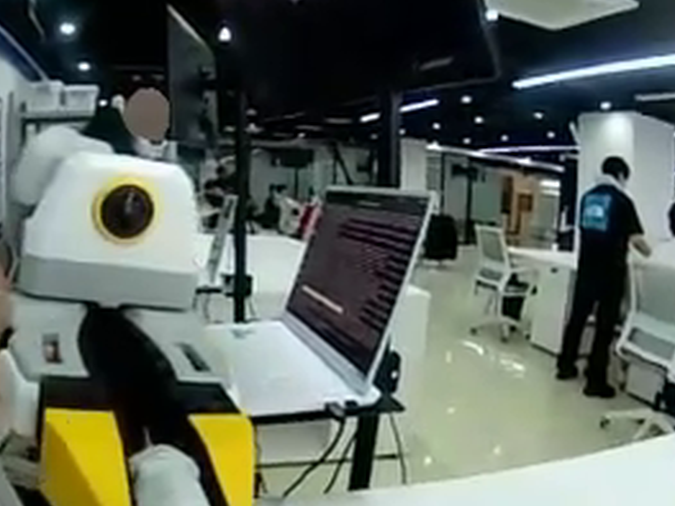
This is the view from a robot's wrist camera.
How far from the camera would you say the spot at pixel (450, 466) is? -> 2.19m.
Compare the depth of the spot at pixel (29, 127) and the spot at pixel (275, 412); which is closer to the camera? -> The spot at pixel (275, 412).
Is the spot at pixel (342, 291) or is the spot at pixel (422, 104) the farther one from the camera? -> The spot at pixel (422, 104).
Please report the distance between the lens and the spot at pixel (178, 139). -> 1.38m.
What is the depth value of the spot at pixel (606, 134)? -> 5.63m.
